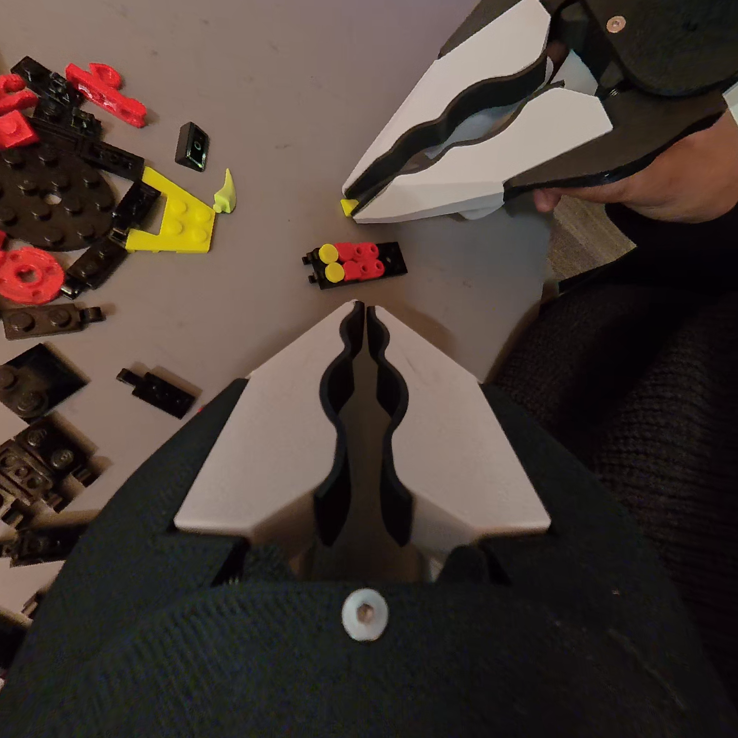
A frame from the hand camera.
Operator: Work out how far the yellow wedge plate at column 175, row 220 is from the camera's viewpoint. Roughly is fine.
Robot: 13 centimetres.
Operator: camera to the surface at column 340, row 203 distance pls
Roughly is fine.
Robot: 18 centimetres.
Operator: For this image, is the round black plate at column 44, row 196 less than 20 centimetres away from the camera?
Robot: Yes.
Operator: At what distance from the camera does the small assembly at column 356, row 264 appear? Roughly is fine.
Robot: 16 centimetres.
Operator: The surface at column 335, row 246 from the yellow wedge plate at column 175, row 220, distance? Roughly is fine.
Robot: 6 centimetres.
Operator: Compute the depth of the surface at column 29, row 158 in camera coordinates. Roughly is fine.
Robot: 11 centimetres.
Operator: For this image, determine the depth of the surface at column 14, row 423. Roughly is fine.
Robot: 11 centimetres.
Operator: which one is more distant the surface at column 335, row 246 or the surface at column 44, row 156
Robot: The surface at column 335, row 246.
